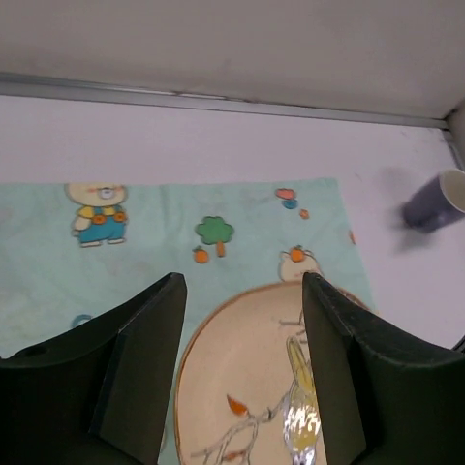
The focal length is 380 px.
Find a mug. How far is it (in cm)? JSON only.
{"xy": [450, 198], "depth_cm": 60.8}
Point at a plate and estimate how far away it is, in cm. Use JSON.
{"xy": [246, 409], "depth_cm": 29.4}
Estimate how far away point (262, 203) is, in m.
0.57
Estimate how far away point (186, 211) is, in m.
0.52
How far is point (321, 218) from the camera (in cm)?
59.9
